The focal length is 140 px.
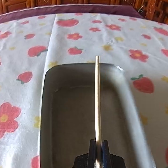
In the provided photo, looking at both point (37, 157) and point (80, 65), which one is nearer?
point (37, 157)

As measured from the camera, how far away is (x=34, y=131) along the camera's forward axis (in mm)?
201

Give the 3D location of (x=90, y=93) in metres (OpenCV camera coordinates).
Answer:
(0.012, 0.018, 0.251)

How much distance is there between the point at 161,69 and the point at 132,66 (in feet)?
0.267

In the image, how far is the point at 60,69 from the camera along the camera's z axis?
224 mm

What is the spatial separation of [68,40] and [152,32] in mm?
325

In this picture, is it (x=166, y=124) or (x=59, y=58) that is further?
(x=59, y=58)

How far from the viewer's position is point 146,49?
382mm

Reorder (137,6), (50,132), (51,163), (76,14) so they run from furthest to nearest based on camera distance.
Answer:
(137,6) > (76,14) > (50,132) > (51,163)

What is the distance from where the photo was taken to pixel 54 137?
19.4cm

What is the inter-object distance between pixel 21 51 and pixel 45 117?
0.244 m

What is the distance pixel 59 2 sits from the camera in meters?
1.044

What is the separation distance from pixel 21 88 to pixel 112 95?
0.572 ft

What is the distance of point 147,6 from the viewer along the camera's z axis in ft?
2.910

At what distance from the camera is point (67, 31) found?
0.421 m

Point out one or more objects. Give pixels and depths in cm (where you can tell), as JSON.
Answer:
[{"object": "empty metal tin", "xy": [85, 113], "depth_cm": 22.4}, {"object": "pale wooden chopstick", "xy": [97, 100]}]

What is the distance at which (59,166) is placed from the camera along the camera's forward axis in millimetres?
165

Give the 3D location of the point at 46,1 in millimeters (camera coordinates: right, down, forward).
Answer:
(-324, -709, 1023)
